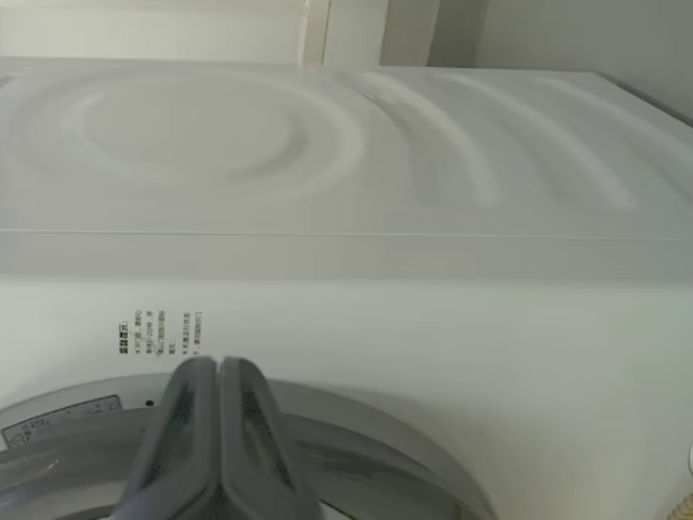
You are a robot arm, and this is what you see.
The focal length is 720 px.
Which would the camera see as farther away: the spot at (134, 374) or the spot at (346, 32)? Answer in a sentence. Of the spot at (134, 374) and the spot at (346, 32), the more remote from the camera is the spot at (346, 32).
From the camera, how far is the spot at (657, 260)? Answer in a sentence. The z-distance from the camera to the spot at (657, 260) is 42.1 cm.
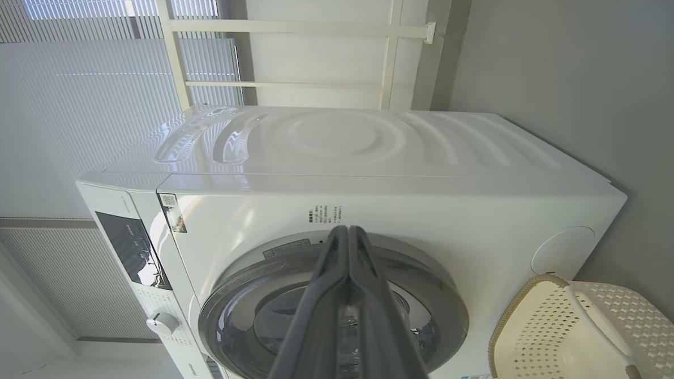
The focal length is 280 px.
Which would the camera see as farther away: the spot at (212, 318) or the spot at (565, 334)? Answer in a sentence. Of the spot at (212, 318) and the spot at (565, 334), the more remote from the camera is the spot at (565, 334).
From the camera, how far is the spot at (521, 184)? Answer in a sentence. The z-distance from the camera to the spot at (521, 184) is 37.9 cm.
